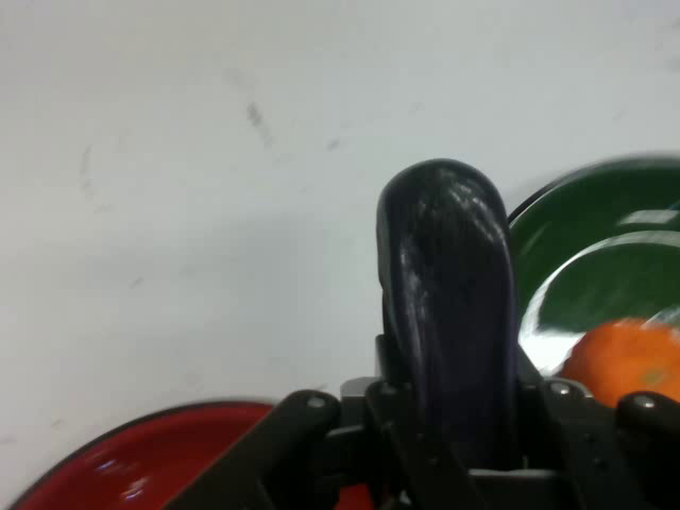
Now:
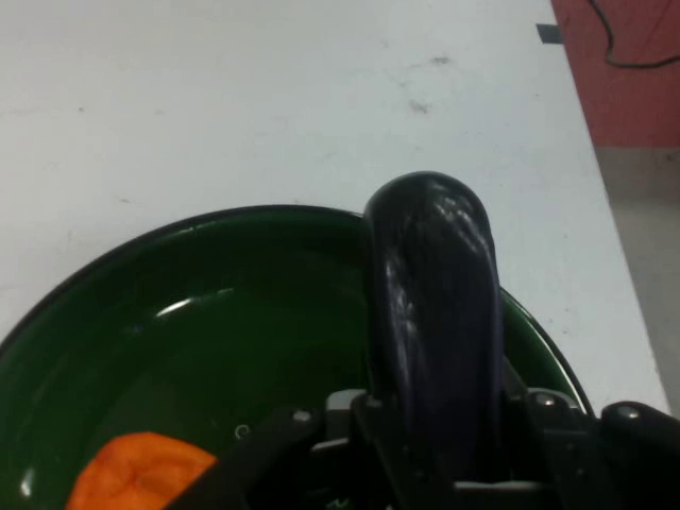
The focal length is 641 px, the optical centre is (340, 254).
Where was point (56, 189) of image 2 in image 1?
hidden
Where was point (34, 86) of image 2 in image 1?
[386, 116]
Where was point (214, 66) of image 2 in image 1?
[506, 79]
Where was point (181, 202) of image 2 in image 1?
[526, 182]
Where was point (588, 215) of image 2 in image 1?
out of view
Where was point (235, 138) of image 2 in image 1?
[545, 130]
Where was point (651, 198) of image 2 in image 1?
out of view
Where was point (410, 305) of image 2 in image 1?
moved
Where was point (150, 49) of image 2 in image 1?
[454, 75]
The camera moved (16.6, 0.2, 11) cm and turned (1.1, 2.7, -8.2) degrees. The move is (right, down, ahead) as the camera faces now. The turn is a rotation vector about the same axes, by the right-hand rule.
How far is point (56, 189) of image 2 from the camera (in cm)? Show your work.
In image 1: hidden, so can't triangulate
Depth by eye ≈ 27.9 cm
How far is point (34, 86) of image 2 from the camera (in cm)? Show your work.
In image 1: (386, 116)
Lens distortion: small
Corrected for the turn = (386, 116) rotated by (-1.1, -2.7, 8.2) degrees = (374, 135)
Parallax in x = 374 − 34 = 340 px
Pixels from centre = 374 − 340 = 34 px
Depth = (focal length × move right − pixels from centre × move ahead) ÷ parallax = (641 × 16.6 − 34 × 11) ÷ 340 = (10640.6 − 374) ÷ 340 = 10266.6 ÷ 340 = 30.2 cm
